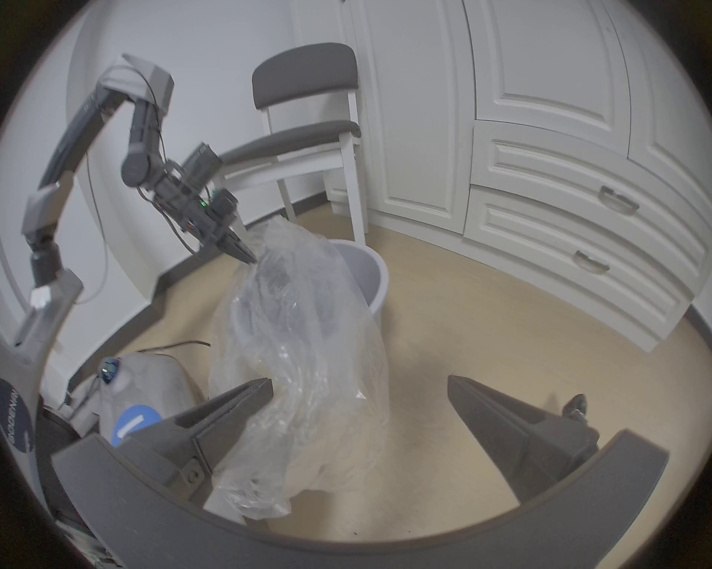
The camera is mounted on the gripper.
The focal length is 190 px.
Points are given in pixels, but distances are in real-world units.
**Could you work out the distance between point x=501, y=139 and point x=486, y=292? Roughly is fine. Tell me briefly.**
The distance of point x=501, y=139 from point x=486, y=292 is about 0.42 m.

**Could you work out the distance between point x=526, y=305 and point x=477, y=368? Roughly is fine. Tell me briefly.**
The distance of point x=526, y=305 from point x=477, y=368 is about 0.27 m.

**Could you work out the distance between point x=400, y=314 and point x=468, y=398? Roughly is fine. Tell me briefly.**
The distance of point x=400, y=314 from point x=468, y=398 is about 0.43 m.

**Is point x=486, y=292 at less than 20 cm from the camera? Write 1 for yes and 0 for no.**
0

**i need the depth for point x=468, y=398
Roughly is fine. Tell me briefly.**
Along the camera's viewing axis, point x=468, y=398 is 0.07 m out.

